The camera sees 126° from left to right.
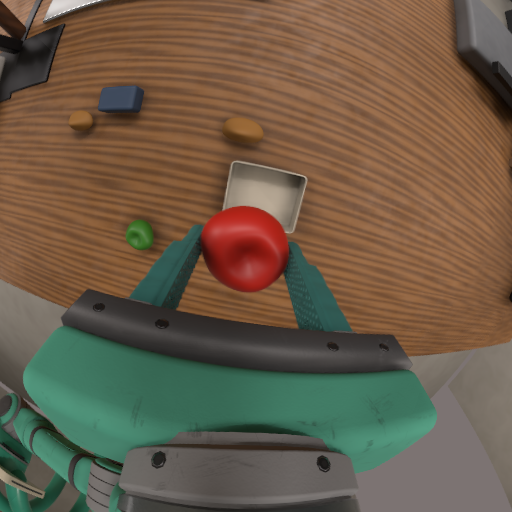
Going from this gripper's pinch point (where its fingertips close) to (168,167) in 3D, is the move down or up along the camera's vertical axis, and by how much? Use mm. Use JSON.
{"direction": "up", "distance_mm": 194}

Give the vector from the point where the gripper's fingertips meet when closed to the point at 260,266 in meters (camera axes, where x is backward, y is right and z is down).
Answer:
(0.026, 0.014, 0.018)

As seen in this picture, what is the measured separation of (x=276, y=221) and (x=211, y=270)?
6.5 centimetres

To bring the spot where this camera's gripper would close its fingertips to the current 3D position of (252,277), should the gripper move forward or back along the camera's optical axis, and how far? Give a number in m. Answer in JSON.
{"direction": "back", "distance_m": 0.026}

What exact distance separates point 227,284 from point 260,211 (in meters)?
0.064

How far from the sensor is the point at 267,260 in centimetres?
17.8

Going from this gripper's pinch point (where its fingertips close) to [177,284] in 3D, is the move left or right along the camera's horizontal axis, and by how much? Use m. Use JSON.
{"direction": "left", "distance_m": 0.032}

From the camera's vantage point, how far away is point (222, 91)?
0.416 metres

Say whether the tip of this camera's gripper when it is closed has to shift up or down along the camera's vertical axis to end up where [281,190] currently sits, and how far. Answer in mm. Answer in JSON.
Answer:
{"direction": "up", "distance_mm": 139}

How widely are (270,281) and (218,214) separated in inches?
2.61

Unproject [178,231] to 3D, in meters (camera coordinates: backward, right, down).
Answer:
(-0.546, -0.190, -0.060)

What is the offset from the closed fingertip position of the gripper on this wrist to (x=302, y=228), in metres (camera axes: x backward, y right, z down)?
(-0.344, 0.123, -0.057)

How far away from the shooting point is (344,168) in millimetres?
493

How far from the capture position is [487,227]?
0.557 m

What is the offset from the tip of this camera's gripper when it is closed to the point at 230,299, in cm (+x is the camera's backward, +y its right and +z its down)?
(-42.1, -6.0, 12.9)

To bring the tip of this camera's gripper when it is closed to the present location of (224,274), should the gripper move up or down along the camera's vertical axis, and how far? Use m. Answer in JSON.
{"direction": "down", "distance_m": 0.024}

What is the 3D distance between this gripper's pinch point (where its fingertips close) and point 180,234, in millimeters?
386

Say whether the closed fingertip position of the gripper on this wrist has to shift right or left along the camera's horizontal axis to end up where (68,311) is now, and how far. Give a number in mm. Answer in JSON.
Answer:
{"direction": "left", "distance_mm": 52}

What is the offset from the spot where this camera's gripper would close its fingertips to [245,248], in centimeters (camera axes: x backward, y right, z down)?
(3.3, 0.3, 0.4)

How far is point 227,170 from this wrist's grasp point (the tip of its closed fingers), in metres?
0.341
